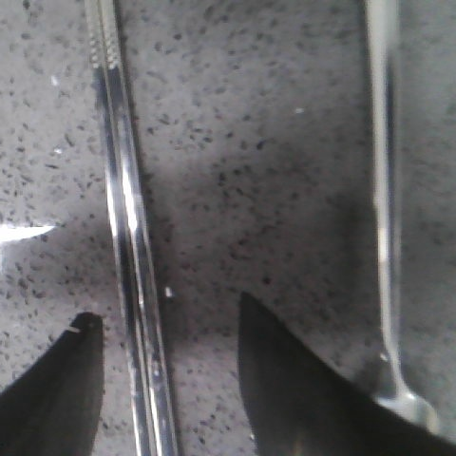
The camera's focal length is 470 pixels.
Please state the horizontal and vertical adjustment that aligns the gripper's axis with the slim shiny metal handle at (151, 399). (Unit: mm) left 7 mm, then down 36 mm
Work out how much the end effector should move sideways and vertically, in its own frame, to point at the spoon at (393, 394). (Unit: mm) right 71 mm, then down 37 mm
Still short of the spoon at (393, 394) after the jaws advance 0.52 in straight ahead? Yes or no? yes
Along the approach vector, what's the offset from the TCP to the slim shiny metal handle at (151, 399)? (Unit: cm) approximately 2.2 cm
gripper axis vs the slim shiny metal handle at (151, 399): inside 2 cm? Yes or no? no
